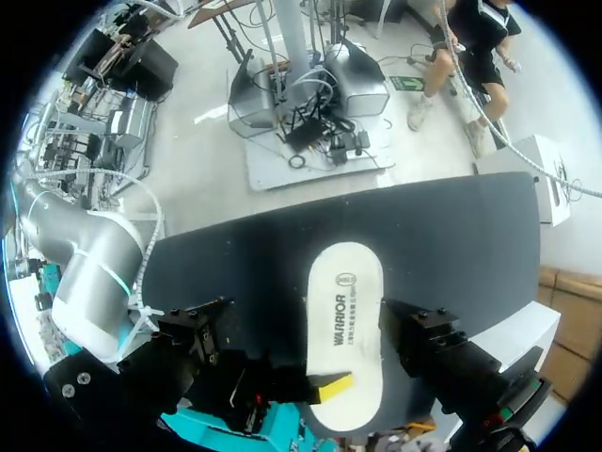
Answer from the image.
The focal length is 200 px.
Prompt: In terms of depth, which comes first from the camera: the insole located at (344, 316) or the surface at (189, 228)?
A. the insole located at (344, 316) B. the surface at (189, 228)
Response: A. the insole located at (344, 316)

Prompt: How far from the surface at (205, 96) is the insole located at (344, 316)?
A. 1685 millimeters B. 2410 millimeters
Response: A. 1685 millimeters

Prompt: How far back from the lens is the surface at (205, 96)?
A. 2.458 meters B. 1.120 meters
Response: B. 1.120 meters

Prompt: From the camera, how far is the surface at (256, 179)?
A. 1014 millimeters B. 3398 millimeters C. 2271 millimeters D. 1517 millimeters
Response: A. 1014 millimeters

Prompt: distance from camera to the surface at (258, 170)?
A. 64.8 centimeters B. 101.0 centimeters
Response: B. 101.0 centimeters

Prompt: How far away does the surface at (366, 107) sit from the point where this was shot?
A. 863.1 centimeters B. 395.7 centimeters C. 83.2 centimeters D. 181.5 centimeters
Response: C. 83.2 centimeters

